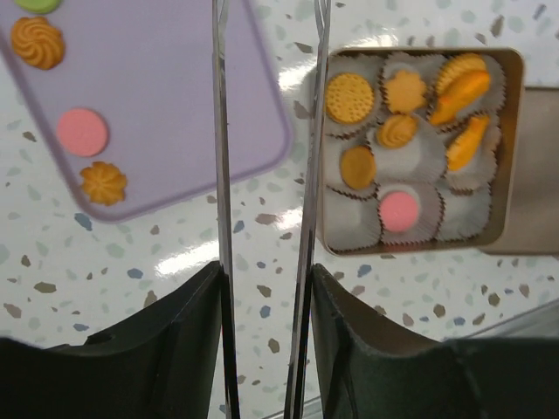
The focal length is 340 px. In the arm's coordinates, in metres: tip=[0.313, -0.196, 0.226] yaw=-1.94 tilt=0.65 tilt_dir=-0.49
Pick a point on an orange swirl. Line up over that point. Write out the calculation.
Orange swirl: at (37, 43)
Spot straight below the gripper: (256, 196)
Error right in the picture ≈ -0.186 m
Error up in the picture ≈ 0.136 m
Picture right, in the arm's axes = (cos(yaw), sin(yaw)) = (cos(-1.94), sin(-1.94)) = (-0.361, -0.933)
Picture up, in the arm's axes = (-sin(yaw), cos(yaw)) = (0.933, -0.361)
Move = error right × picture right + error up × picture up = -0.186 × (-0.361, -0.933) + 0.136 × (0.933, -0.361) = (0.194, 0.124) m
Target = tip + move = (0.313, -0.196) + (0.194, 0.124) = (0.507, -0.072) m
Length of the move = √(0.194² + 0.124²) = 0.230 m
Lined up before the move (within 0.02 m)? 0.230 ≥ 0.02, so no
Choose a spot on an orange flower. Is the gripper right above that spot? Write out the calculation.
Orange flower: at (103, 182)
Spot straight below the gripper: (256, 196)
Error right in the picture ≈ -0.145 m
Error up in the picture ≈ 0.017 m
Picture right, in the arm's axes = (cos(yaw), sin(yaw)) = (cos(-1.94), sin(-1.94)) = (-0.361, -0.933)
Picture up, in the arm's axes = (-sin(yaw), cos(yaw)) = (0.933, -0.361)
Move = error right × picture right + error up × picture up = -0.145 × (-0.361, -0.933) + 0.017 × (0.933, -0.361) = (0.068, 0.129) m
Target = tip + move = (0.313, -0.196) + (0.068, 0.129) = (0.381, -0.067) m
Length of the move = √(0.068² + 0.129²) = 0.146 m
Lined up (within 0.02 m)? 0.146 ≥ 0.02, so no
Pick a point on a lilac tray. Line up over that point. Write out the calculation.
Lilac tray: at (175, 78)
Spot straight below the gripper: (256, 196)
Error right in the picture ≈ -0.075 m
Error up in the picture ≈ 0.114 m
Picture right, in the arm's axes = (cos(yaw), sin(yaw)) = (cos(-1.94), sin(-1.94)) = (-0.361, -0.933)
Picture up, in the arm's axes = (-sin(yaw), cos(yaw)) = (0.933, -0.361)
Move = error right × picture right + error up × picture up = -0.075 × (-0.361, -0.933) + 0.114 × (0.933, -0.361) = (0.133, 0.029) m
Target = tip + move = (0.313, -0.196) + (0.133, 0.029) = (0.446, -0.167) m
Length of the move = √(0.133² + 0.029²) = 0.136 m
Lined up before the move (within 0.02 m)? 0.136 ≥ 0.02, so no
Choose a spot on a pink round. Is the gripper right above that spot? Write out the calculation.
Pink round: at (83, 132)
Spot straight below the gripper: (256, 196)
Error right in the picture ≈ -0.161 m
Error up in the picture ≈ 0.063 m
Picture right, in the arm's axes = (cos(yaw), sin(yaw)) = (cos(-1.94), sin(-1.94)) = (-0.361, -0.933)
Picture up, in the arm's axes = (-sin(yaw), cos(yaw)) = (0.933, -0.361)
Move = error right × picture right + error up × picture up = -0.161 × (-0.361, -0.933) + 0.063 × (0.933, -0.361) = (0.117, 0.127) m
Target = tip + move = (0.313, -0.196) + (0.117, 0.127) = (0.430, -0.069) m
Length of the move = √(0.117² + 0.127²) = 0.173 m
Lined up (within 0.02 m)? 0.173 ≥ 0.02, so no
